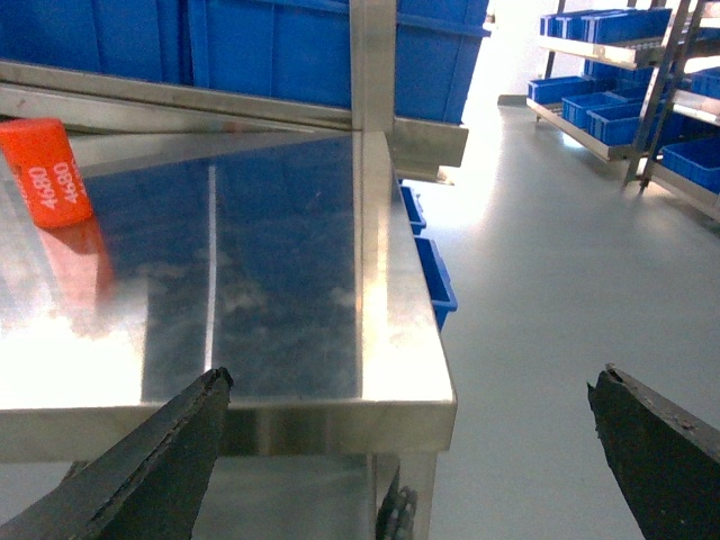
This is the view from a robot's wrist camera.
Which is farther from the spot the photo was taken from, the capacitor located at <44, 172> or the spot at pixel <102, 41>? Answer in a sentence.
In this photo, of the capacitor located at <44, 172> and the spot at pixel <102, 41>, the more distant one is the spot at pixel <102, 41>.

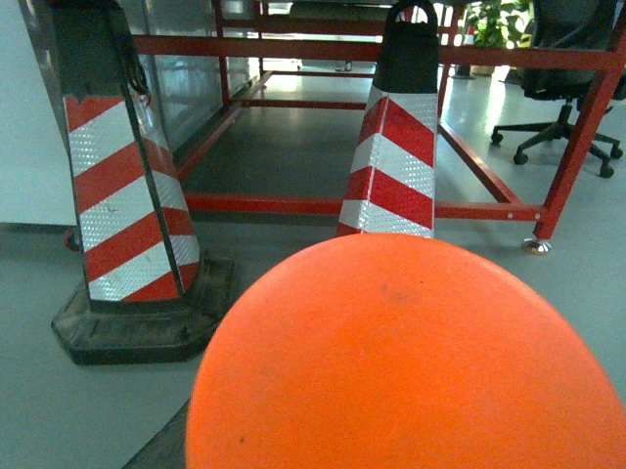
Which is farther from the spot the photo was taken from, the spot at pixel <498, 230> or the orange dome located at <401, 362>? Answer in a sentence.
In this photo, of the spot at pixel <498, 230> and the orange dome located at <401, 362>, the more distant one is the spot at pixel <498, 230>.

